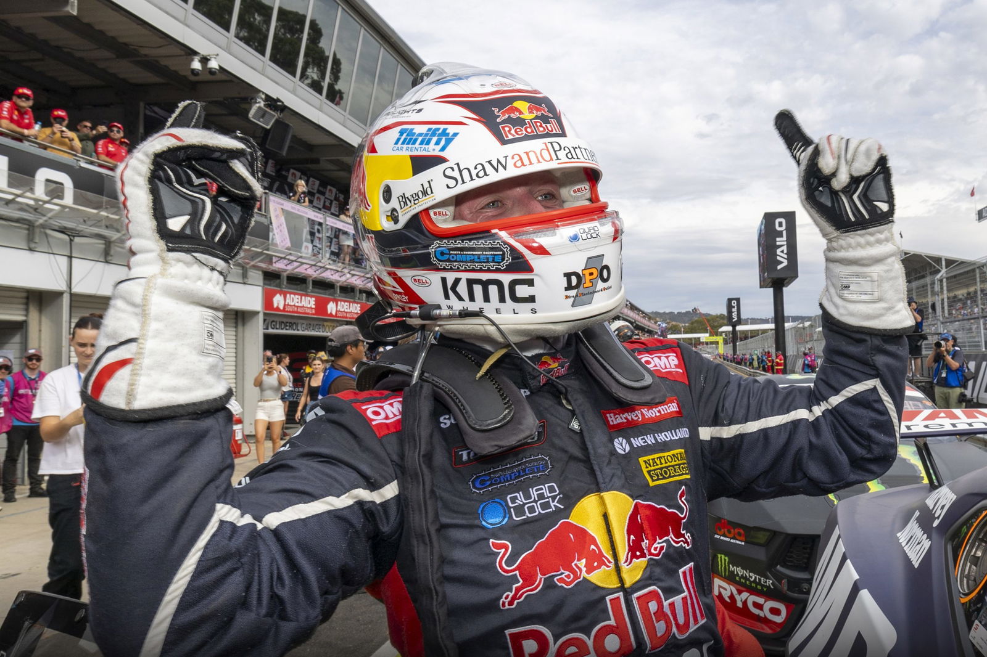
Between the radio microphone and the racing glove near [175, 272], the one that lies farther from the camera is the radio microphone.
The 3D distance between the padded shoulder harness near [501, 397] and the racing glove near [175, 272] comes to 0.33 metres.
Measured end to end, the racing glove near [175, 272] is approximately 0.26 metres.
The real width of the white racing helmet is roughly 0.28 metres.
As the crow flies, the radio microphone near [437, 313] to the white racing helmet near [496, 251] is 0.09 metres.
